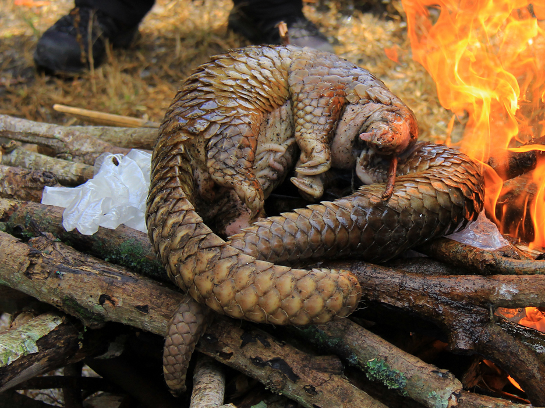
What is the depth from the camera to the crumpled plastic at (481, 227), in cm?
246.7
